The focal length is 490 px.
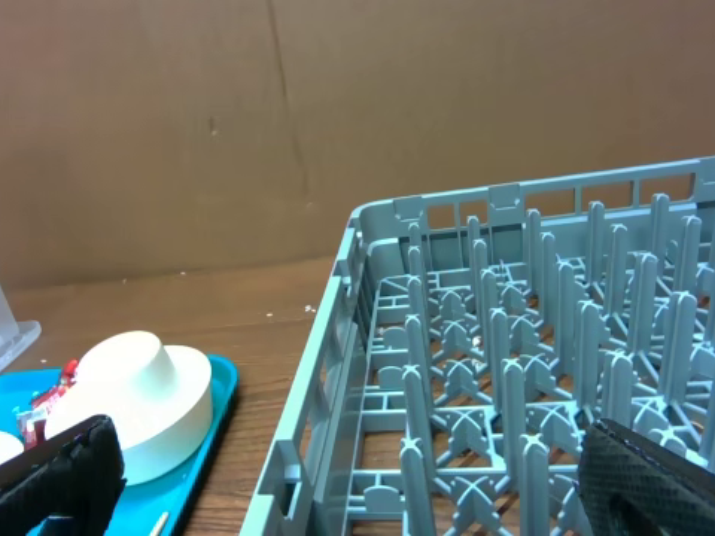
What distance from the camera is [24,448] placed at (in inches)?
14.65

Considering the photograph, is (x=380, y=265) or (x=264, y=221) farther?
(x=264, y=221)

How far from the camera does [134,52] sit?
1.881 ft

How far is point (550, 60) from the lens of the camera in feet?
1.72

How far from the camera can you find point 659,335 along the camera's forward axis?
369 mm

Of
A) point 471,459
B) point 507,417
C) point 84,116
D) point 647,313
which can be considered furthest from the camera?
point 84,116

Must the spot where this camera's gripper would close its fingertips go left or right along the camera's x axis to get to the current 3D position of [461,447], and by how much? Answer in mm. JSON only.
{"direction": "right", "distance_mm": 67}

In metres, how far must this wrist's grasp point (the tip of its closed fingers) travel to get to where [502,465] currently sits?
0.23

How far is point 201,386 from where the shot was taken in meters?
0.36

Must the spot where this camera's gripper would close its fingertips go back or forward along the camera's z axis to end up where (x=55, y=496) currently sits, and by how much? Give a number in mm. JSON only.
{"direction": "back", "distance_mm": 21}

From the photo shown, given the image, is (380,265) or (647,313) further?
(380,265)

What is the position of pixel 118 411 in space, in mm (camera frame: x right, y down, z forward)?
(-164, 99, 328)

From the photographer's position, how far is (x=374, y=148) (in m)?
0.59

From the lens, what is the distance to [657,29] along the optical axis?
19.67 inches

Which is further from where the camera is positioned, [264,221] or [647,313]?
[264,221]

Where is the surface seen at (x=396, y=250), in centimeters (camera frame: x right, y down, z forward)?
(4.1, -1.8, 50.9)

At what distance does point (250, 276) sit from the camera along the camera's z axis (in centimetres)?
65.1

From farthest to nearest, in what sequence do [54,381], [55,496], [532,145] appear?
[532,145], [54,381], [55,496]

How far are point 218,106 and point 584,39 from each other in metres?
0.42

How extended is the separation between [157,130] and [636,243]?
566 millimetres

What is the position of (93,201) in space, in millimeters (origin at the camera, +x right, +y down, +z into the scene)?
(-374, -94, 673)

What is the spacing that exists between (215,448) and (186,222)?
386 millimetres

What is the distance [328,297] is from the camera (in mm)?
337

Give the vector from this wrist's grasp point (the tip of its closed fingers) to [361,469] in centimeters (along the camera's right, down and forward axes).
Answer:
(0.4, 9.4, 21.3)

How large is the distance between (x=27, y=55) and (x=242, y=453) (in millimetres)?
573

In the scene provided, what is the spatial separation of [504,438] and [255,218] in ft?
1.54

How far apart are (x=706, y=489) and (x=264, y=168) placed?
0.60 metres
